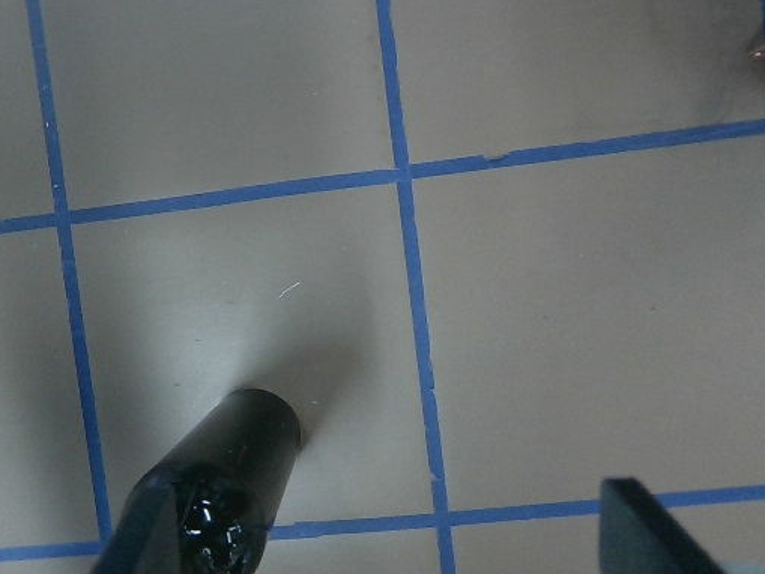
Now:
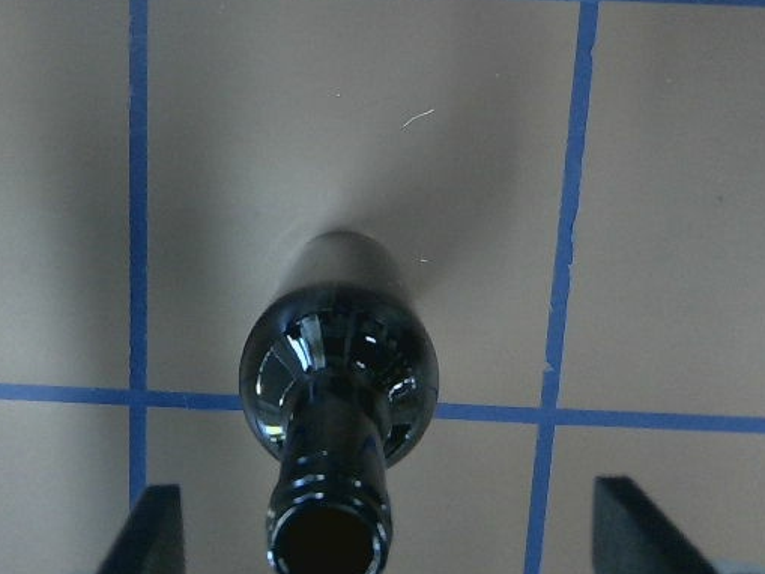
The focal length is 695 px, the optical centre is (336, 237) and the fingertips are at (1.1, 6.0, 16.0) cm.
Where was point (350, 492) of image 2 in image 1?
out of view
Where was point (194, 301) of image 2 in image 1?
[139, 460]
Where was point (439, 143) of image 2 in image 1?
[309, 308]
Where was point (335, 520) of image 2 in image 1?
out of view
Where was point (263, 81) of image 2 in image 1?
[166, 282]
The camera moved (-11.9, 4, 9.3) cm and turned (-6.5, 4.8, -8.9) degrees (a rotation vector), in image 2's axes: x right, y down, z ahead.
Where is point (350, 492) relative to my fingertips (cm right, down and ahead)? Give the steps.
In image 1: out of view, so can't triangulate
Depth ≈ 15.8 cm
Right of the camera = (x − centre x) × depth / focal length = (350 − 336) × 15.8 / 695 = 0.3 cm
Down from the camera = (y − centre y) × depth / focal length = (492 − 237) × 15.8 / 695 = 5.8 cm
From the fingertips = (right, down, depth) − fingertips = (0.3, 5.8, 15.8) − (1.1, 6.0, 16.0) = (-0.8, -0.2, -0.2) cm
Between the fingers? yes
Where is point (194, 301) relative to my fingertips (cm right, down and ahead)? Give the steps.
In image 1: (139, 460)
Lens distortion: small
Without the rotation = (139, 460) rotated by (6.5, -4.8, 8.9) degrees = (54, 344)
Parallax in x = 54 − 194 = -140 px
Pixels from centre = 54 − 336 = -282 px
Depth = (focal length × move right − pixels from centre × move ahead) / parallax = (695 × (-11.9) − (-282) × 9.3) / (-140) = (-8270.5 − (-2622.6)) / (-140) = -5647.9 / (-140) = 40.3 cm
Right of the camera = (x − centre x) × depth / focal length = (194 − 336) × 40.3 / 695 = -8.2 cm
Down from the camera = (y − centre y) × depth / focal length = (301 − 237) × 40.3 / 695 = 3.7 cm
From the fingertips = (right, down, depth) − fingertips = (-8.2, 3.7, 40.3) − (1.1, 6.0, 16.0) = (-9.3, -2.3, 24.3) cm
Between the fingers? no
